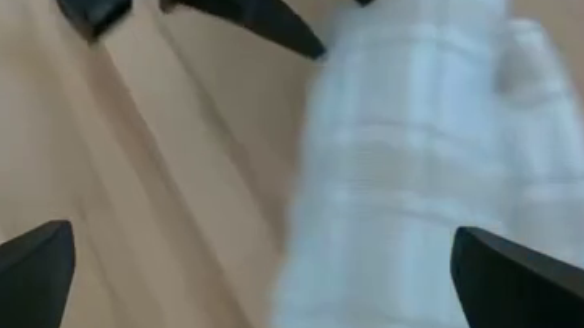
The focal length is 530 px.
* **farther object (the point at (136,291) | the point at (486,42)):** point at (136,291)
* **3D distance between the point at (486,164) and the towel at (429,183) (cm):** 3.0
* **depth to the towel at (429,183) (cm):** 21.9
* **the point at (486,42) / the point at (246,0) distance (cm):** 10.8
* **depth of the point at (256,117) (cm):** 31.4
